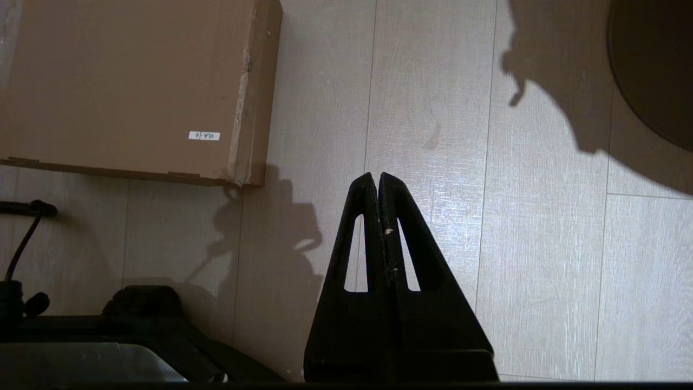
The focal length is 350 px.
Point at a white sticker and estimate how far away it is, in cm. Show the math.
Pixel: (206, 136)
Edges: (189, 135), (220, 136)
Apparent size = sqrt((220 - 189)^2 + (136 - 135)^2) = 31 px
Physical size ≈ 4.1 cm
Depth = focal length * physical size / apparent size = 350 * 4.1 / 31 = 46.3 cm
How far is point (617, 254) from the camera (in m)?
0.53
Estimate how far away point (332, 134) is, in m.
0.56
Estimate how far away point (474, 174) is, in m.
0.54
